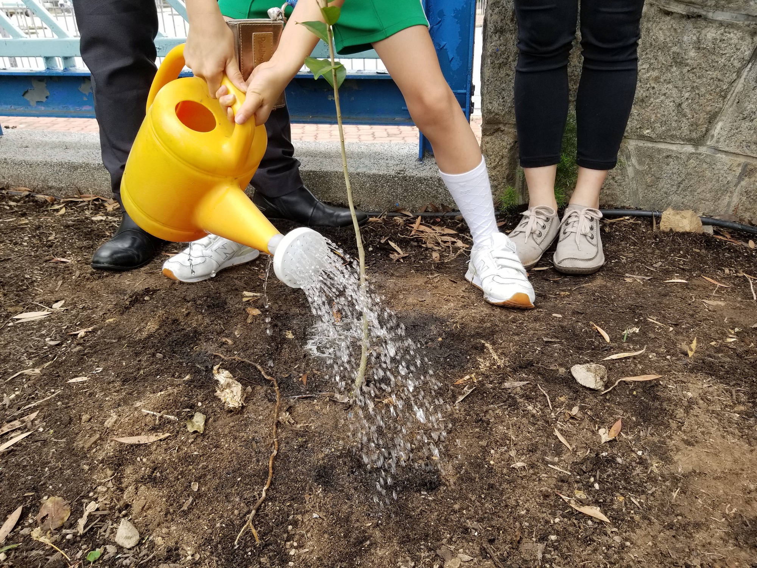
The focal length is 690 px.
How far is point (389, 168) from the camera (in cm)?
208.2
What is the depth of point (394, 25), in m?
1.380
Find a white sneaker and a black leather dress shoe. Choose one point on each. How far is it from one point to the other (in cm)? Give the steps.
White sneaker: pixel (206, 259), depth ≈ 168.8 cm
Black leather dress shoe: pixel (305, 209), depth ≈ 192.5 cm
Difference across the image ≈ 26.1 cm
Depth difference = 192.5 - 168.8 = 23.7 cm
Straight-line distance = √(difference across the image² + depth difference²) = √(26.1² + 23.7²) = 35.3 cm
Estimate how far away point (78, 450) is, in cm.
121.8
